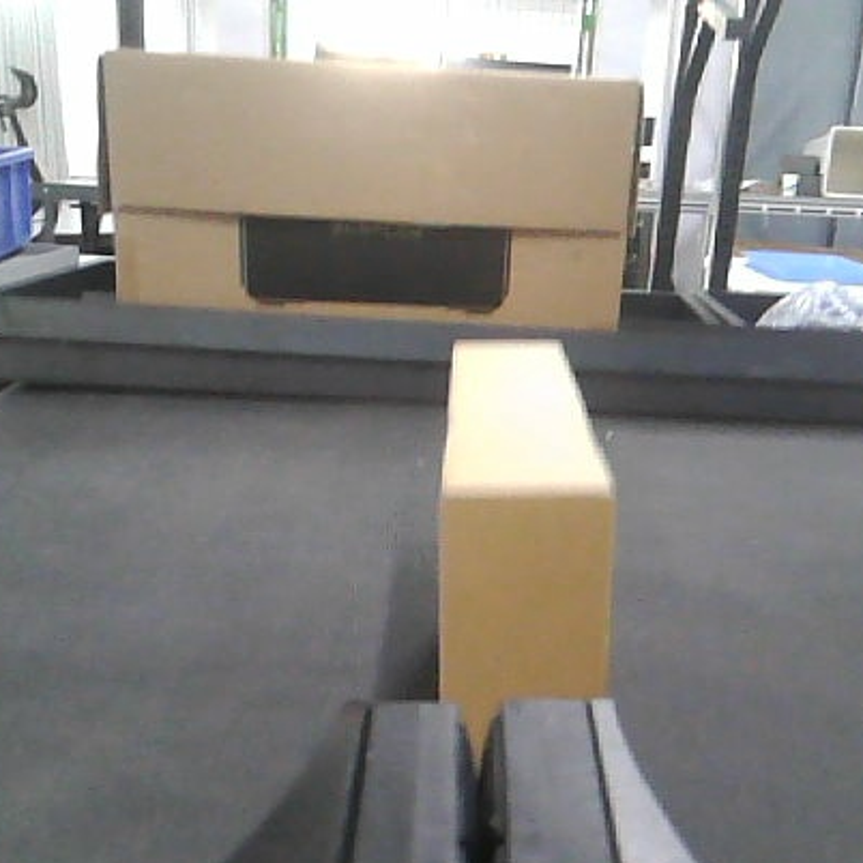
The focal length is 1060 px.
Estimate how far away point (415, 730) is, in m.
0.111
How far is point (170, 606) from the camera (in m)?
0.578
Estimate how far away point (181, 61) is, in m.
0.911
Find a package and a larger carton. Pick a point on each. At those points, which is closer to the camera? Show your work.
Package: pixel (527, 539), depth: about 32.9 cm
Larger carton: pixel (366, 194), depth: about 96.2 cm
Depths: 32.9 < 96.2
Closer: package
